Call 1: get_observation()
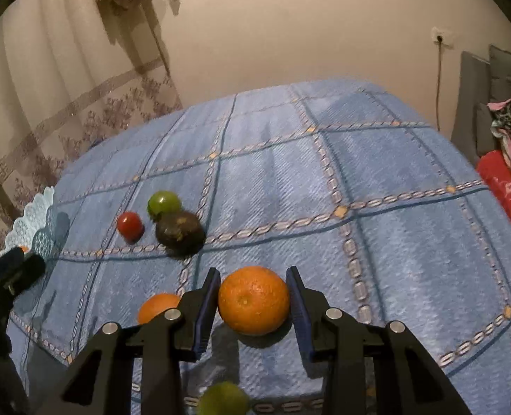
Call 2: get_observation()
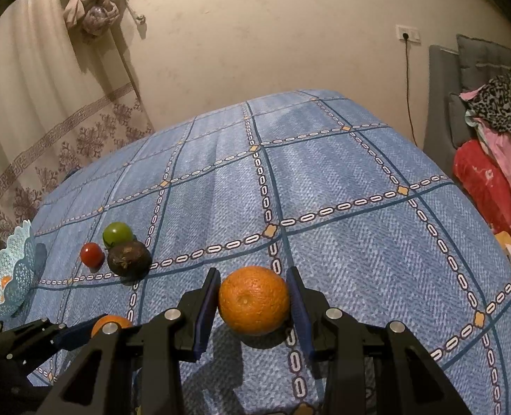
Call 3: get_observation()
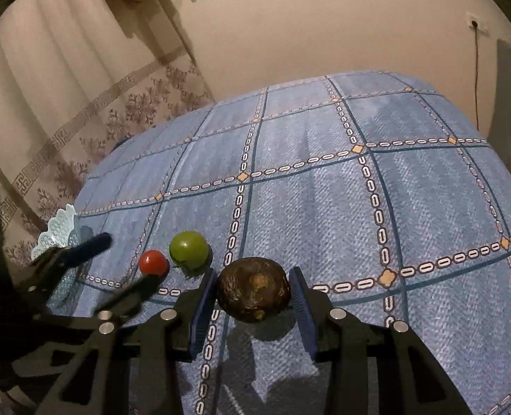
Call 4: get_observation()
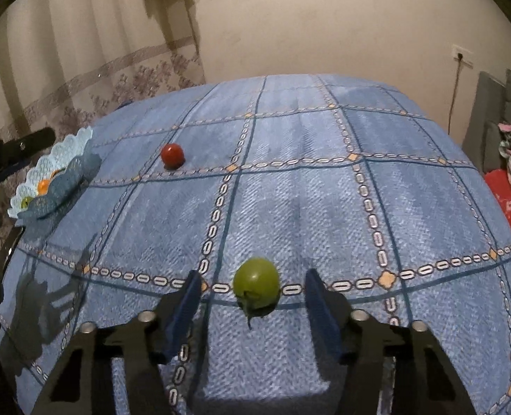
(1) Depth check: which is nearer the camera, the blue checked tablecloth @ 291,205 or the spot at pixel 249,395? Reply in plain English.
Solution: Looking at the blue checked tablecloth @ 291,205 and the spot at pixel 249,395, the camera sits closer to the spot at pixel 249,395.
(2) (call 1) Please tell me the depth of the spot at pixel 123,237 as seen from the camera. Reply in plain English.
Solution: The distance between the camera and the spot at pixel 123,237 comes out to 20.6 centimetres.
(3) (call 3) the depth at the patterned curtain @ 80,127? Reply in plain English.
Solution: The camera is separated from the patterned curtain @ 80,127 by 47.5 centimetres.
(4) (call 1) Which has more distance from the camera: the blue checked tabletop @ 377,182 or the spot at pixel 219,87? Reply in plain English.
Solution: Of the spot at pixel 219,87 and the blue checked tabletop @ 377,182, the one with the larger depth is the spot at pixel 219,87.
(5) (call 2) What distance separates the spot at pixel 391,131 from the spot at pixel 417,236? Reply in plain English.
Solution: The estimated distance from the spot at pixel 417,236 to the spot at pixel 391,131 is 17.9 centimetres.
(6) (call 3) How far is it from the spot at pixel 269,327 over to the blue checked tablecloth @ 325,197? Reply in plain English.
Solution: From the spot at pixel 269,327 to the blue checked tablecloth @ 325,197 it is 11.6 centimetres.
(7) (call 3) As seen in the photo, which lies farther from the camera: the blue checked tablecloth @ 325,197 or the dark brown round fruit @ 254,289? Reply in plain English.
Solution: Given the blue checked tablecloth @ 325,197 and the dark brown round fruit @ 254,289, the farther one from the lens is the blue checked tablecloth.
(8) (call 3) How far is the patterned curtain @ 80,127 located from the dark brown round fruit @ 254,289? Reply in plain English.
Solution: The actual distance between the patterned curtain @ 80,127 and the dark brown round fruit @ 254,289 is close to 72.5 centimetres.
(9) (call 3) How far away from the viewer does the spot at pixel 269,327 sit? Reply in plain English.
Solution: Along the camera's viewing axis, the spot at pixel 269,327 is 13.3 centimetres out.
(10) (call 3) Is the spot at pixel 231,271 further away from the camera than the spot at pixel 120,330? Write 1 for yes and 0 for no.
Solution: 1
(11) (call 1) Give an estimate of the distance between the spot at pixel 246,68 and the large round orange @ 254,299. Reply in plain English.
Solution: The spot at pixel 246,68 and the large round orange @ 254,299 are 111.4 centimetres apart.
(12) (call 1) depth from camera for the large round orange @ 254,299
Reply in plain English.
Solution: The distance between the lens and the large round orange @ 254,299 is 9.7 centimetres.
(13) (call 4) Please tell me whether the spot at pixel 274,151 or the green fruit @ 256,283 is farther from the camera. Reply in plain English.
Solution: Given the spot at pixel 274,151 and the green fruit @ 256,283, the farther one from the lens is the spot at pixel 274,151.
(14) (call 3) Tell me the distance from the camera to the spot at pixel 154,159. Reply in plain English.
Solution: The camera depth at the spot at pixel 154,159 is 35.8 centimetres.
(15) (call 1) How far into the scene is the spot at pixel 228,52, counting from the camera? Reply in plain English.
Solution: Measured from the camera, the spot at pixel 228,52 is 86.4 centimetres away.
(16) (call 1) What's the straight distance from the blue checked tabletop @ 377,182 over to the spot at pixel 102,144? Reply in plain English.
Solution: Measured in 3D, the distance from the blue checked tabletop @ 377,182 to the spot at pixel 102,144 is 65.1 centimetres.
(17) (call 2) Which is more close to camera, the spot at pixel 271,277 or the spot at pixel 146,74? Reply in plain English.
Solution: Between the spot at pixel 146,74 and the spot at pixel 271,277, the nearer to the camera turns out to be the spot at pixel 271,277.
